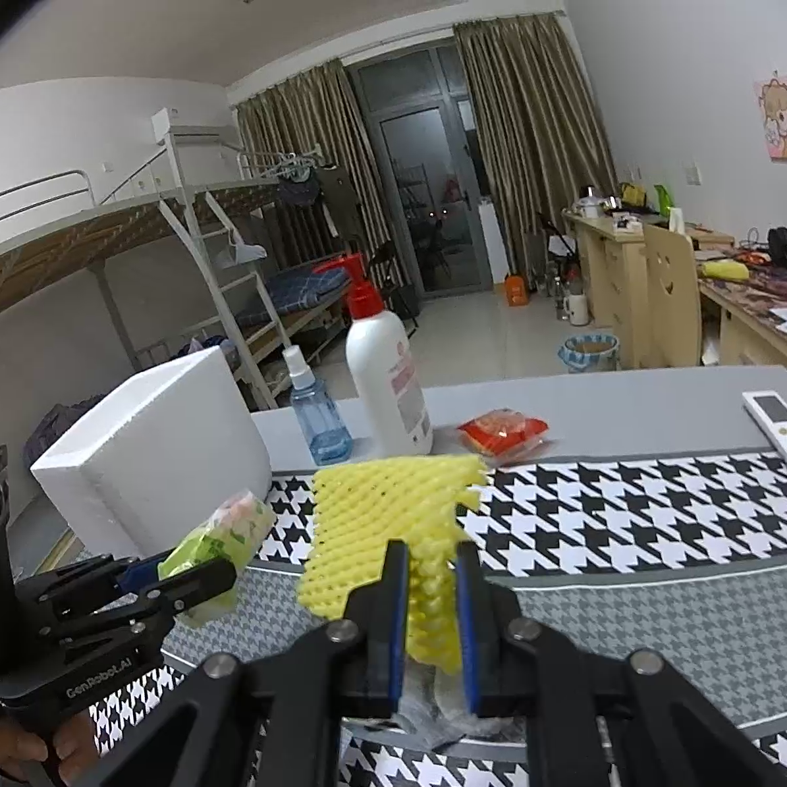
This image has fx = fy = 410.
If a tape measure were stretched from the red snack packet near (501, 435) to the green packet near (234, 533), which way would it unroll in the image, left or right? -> left
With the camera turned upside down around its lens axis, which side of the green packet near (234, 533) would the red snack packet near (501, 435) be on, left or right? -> left
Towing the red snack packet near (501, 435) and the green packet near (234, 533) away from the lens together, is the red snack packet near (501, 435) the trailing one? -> no
